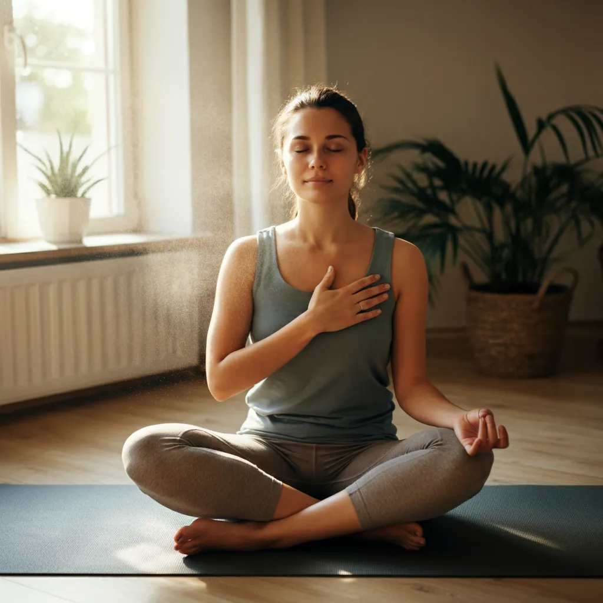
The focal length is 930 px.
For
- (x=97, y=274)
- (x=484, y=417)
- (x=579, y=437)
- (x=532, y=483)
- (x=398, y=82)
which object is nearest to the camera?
(x=484, y=417)

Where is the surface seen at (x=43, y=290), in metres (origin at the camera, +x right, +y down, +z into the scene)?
(-0.82, -0.03, 2.96)

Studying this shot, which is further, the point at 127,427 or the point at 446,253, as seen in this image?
the point at 446,253

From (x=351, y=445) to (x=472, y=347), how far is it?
1.85m

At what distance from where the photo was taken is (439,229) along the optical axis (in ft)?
12.7

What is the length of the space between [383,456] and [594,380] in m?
1.88

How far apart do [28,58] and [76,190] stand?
1.60 ft

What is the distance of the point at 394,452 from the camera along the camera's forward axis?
5.74ft

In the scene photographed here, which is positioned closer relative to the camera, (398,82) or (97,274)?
(97,274)

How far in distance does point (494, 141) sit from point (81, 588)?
3.27m

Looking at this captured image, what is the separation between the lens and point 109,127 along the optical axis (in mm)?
3498

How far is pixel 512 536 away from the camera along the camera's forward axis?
179 cm

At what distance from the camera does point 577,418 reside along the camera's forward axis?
2.85 m

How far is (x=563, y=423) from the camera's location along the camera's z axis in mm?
2783

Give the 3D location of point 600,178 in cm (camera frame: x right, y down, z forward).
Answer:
(140, -57, 433)

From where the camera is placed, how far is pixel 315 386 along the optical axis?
70.7 inches

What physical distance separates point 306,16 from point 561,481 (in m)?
2.12

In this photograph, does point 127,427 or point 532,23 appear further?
point 532,23

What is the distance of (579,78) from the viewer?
439 cm

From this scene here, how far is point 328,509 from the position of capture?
1.67 meters

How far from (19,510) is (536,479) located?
1184mm

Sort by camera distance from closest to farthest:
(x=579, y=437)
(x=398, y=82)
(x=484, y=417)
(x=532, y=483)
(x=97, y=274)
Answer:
(x=484, y=417), (x=532, y=483), (x=579, y=437), (x=97, y=274), (x=398, y=82)

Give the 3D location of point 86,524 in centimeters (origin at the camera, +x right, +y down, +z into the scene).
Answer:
(-43, 45, 187)
